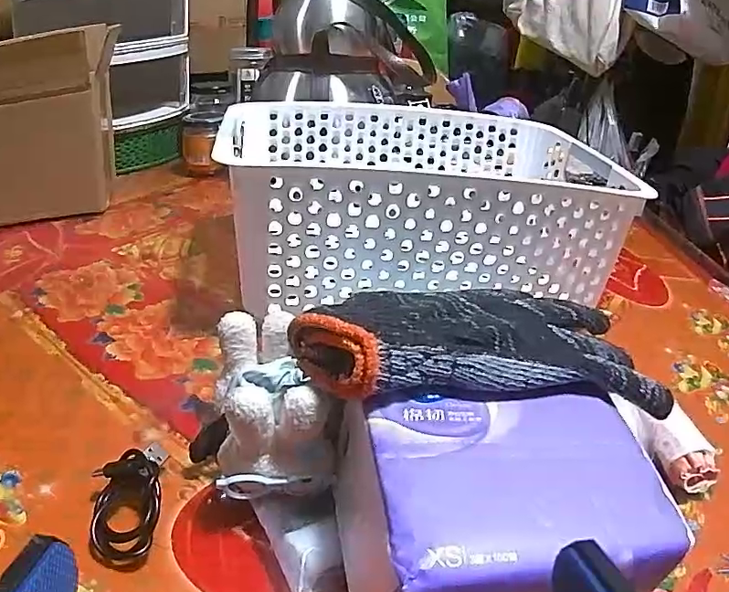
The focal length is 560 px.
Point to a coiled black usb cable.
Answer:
(124, 509)

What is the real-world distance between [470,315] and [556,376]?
0.053 meters

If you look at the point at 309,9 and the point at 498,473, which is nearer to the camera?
the point at 498,473

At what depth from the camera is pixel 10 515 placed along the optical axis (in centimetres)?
22.4

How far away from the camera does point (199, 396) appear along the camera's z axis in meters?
0.320

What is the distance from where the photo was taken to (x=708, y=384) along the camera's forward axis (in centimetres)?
38.6

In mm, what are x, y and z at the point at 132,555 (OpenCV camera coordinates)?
(-101, 111, 211)

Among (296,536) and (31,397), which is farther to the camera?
(31,397)

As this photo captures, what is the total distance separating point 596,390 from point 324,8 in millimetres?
476

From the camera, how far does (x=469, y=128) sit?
0.523m

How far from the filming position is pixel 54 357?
0.336m

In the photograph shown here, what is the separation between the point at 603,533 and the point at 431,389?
0.083 metres

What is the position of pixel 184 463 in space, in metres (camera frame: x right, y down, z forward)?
(-0.094, 0.086, 0.273)

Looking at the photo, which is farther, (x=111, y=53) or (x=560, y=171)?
(x=111, y=53)

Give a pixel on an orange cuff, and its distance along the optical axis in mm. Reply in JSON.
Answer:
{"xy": [361, 357], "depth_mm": 189}

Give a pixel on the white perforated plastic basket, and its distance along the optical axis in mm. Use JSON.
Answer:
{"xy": [421, 230], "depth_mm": 343}

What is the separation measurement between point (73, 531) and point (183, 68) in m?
0.641

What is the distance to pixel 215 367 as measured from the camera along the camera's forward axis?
345 mm

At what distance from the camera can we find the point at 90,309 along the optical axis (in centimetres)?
39.0

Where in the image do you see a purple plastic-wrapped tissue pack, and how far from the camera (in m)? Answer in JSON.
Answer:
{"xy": [499, 509], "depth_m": 0.169}

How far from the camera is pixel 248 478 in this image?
221mm

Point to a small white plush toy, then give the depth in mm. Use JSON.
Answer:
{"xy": [270, 408], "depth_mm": 213}
